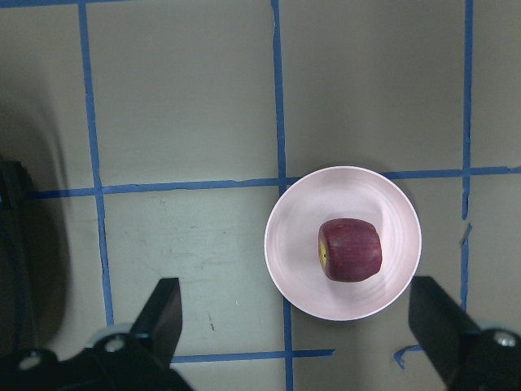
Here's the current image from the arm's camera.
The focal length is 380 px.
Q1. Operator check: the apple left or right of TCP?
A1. Right

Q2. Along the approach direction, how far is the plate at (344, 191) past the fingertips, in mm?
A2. Approx. 335 mm

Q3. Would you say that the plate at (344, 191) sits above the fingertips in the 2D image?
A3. Yes

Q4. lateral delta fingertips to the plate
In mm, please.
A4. Right by 81 mm

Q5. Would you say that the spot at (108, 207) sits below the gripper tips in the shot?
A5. No

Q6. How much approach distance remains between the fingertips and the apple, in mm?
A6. Approx. 255 mm

